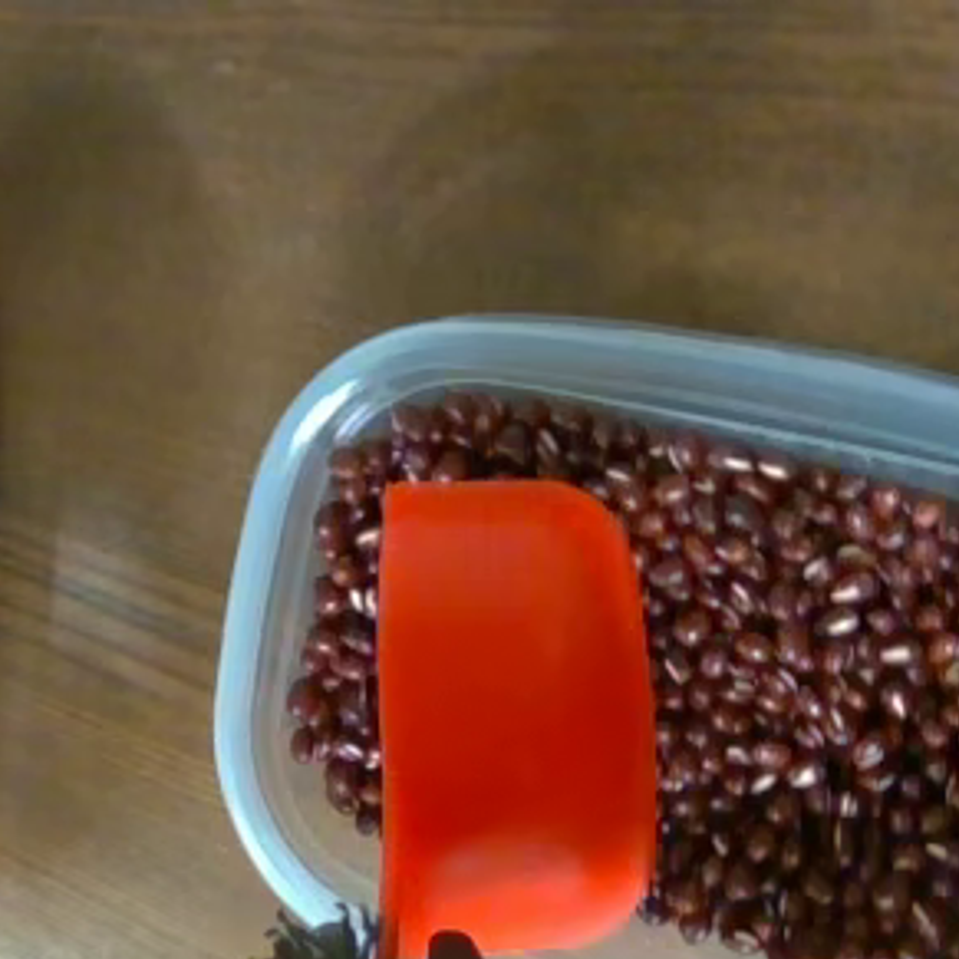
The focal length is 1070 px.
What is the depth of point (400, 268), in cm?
26.5
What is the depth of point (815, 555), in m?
0.194
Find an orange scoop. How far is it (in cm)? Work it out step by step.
Location: (509, 621)
Edges: (385, 763), (655, 760)
Apparent span = √((655 - 385)² + (763 - 760)²) = 270 px
Physical span ≈ 2.7 cm
Distance from the camera = focal length × physical span / apparent span = 1070 × 2.7 / 270 = 10.7 cm
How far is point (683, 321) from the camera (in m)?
0.236
